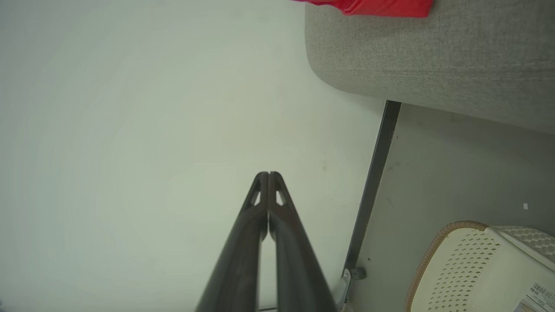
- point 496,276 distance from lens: 38.4 centimetres
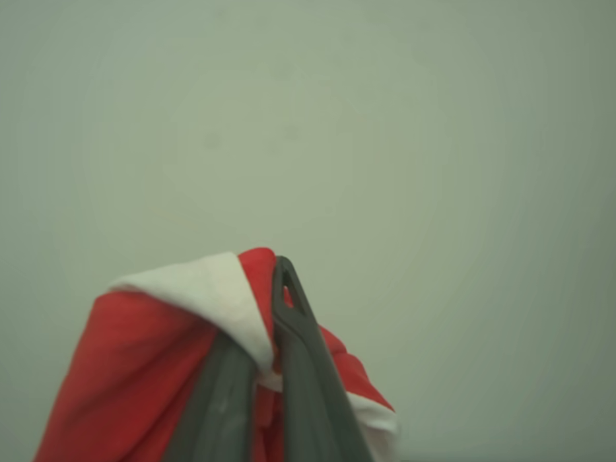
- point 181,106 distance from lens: 53.2 centimetres
